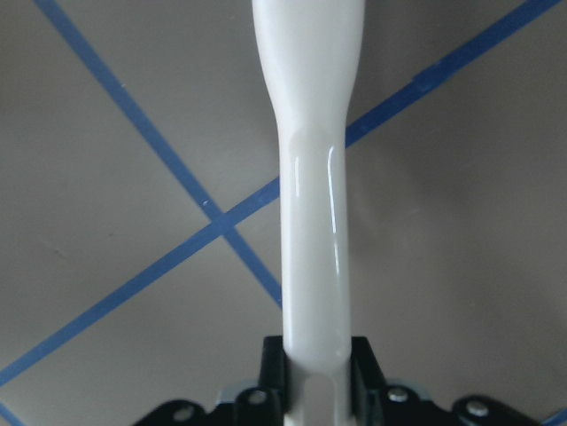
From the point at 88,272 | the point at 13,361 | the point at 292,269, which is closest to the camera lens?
the point at 292,269

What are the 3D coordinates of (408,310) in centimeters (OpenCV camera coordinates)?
(7.6, 6.3, 26.0)

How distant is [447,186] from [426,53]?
74 mm

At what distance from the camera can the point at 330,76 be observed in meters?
0.14

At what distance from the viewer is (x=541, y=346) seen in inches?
10.27

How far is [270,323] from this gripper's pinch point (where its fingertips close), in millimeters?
113

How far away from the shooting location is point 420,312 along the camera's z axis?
260mm

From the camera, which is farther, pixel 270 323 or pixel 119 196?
pixel 270 323

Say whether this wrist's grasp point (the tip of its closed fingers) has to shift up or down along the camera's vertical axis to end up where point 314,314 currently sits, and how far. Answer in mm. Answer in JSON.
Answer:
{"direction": "up", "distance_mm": 25}

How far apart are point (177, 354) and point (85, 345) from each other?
6.5cm

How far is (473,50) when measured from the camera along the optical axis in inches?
8.35

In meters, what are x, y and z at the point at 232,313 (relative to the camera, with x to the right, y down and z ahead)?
(-0.037, 0.068, 0.269)

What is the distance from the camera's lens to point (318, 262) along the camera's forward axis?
0.457 ft

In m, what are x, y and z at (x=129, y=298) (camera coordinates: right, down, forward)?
(-0.105, 0.058, 0.271)

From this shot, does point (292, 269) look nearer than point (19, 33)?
Yes

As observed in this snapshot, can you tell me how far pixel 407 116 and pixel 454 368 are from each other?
16.9cm

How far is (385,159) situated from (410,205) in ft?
0.10

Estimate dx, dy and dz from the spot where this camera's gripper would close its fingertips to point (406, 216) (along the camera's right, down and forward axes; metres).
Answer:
(0.058, -0.057, 0.082)

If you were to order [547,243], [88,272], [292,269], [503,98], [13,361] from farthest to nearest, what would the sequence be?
[13,361], [88,272], [547,243], [503,98], [292,269]

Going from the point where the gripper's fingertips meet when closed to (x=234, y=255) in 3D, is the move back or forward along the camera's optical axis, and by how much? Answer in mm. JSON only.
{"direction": "forward", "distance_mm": 97}

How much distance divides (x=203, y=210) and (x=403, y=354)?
0.16m

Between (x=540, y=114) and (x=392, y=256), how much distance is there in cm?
11.2

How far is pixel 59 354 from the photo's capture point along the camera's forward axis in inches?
11.35

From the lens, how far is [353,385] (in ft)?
0.47

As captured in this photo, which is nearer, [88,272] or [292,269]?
[292,269]

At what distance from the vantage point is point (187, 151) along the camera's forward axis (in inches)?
9.39

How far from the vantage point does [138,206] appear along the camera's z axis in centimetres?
25.1
